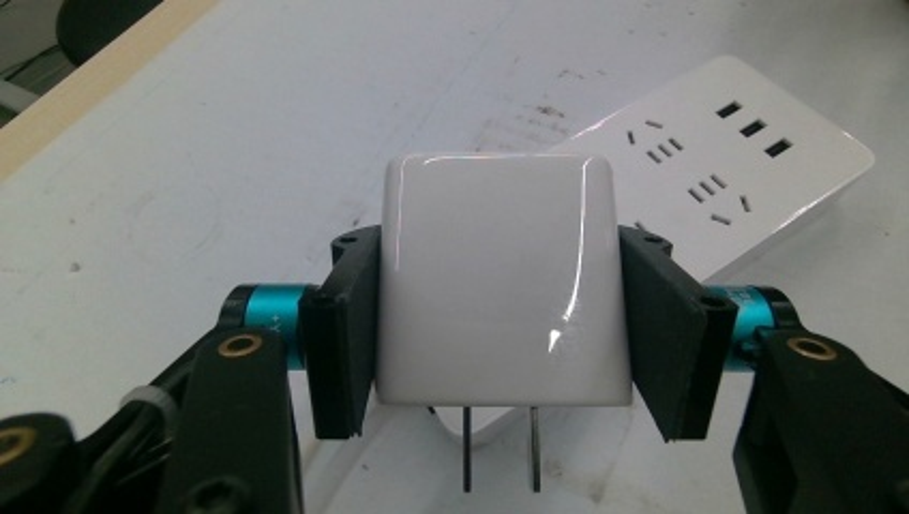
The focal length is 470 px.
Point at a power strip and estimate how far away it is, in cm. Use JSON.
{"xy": [729, 161], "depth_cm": 20.1}
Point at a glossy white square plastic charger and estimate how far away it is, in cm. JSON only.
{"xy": [502, 305], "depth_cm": 9.3}
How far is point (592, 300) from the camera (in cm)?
9.0
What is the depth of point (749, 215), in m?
0.188
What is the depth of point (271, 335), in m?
0.071
